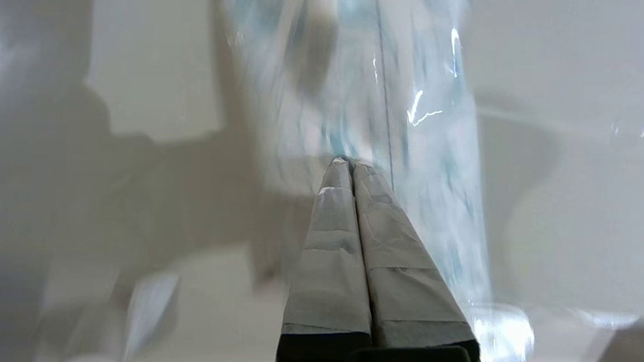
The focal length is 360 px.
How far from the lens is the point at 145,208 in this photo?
0.370 meters

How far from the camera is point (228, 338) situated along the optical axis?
17.47 inches

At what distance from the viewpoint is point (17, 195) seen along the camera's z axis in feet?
1.080

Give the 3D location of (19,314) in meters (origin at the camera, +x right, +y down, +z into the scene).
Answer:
(-0.308, 0.135, 0.358)

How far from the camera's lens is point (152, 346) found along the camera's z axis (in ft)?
1.360

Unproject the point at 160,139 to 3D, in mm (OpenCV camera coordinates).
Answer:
(-159, -41, 356)

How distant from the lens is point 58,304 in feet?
1.210

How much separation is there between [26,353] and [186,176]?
0.252m

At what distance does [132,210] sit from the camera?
36.7 centimetres

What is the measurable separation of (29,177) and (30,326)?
16.2cm

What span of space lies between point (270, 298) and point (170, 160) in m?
0.206

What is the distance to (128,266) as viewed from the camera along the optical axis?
37.9 cm

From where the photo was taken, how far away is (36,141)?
0.324 metres

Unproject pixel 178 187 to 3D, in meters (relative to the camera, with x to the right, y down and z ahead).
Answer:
(-0.150, 0.007, 0.375)

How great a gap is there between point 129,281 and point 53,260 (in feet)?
0.241

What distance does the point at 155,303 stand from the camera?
0.398 metres

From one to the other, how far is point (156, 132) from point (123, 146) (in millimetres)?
33

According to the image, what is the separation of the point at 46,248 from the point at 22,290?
52mm
